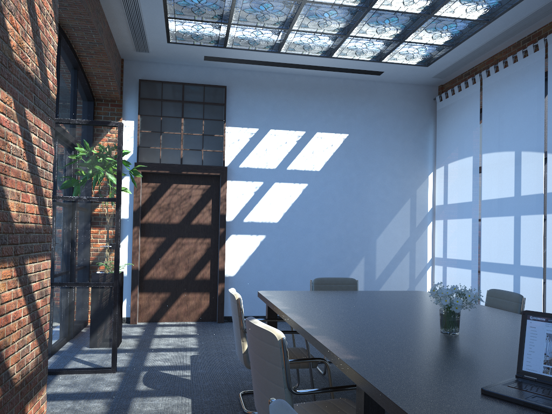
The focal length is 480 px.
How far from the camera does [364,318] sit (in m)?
3.32

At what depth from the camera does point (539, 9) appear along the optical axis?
5.41m

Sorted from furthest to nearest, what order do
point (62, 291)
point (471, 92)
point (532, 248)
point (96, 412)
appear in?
point (471, 92)
point (532, 248)
point (62, 291)
point (96, 412)

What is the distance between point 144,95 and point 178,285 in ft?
9.75

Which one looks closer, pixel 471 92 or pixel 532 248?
pixel 532 248

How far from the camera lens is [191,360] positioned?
5.17 m

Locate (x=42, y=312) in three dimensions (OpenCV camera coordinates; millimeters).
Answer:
(-1683, 622, 3441)

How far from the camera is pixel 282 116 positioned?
7716mm

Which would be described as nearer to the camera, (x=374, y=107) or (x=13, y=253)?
(x=13, y=253)

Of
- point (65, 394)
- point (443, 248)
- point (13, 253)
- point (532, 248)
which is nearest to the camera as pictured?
point (13, 253)

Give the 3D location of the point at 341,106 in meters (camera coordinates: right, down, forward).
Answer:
(1.08, -1.98, 7.90)

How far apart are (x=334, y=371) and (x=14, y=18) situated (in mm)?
4007

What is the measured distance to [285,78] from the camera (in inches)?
304

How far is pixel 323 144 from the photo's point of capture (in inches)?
308

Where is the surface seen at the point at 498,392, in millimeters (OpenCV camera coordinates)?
(793, 592, 1702)

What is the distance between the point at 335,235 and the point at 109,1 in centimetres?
463

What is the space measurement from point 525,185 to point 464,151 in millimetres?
1494

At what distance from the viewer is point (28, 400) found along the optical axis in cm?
318

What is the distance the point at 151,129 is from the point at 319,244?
3.21m

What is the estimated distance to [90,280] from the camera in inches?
183

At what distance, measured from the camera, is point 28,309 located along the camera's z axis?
3.14 m

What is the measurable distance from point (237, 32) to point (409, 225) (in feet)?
13.7

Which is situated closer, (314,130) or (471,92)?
(471,92)
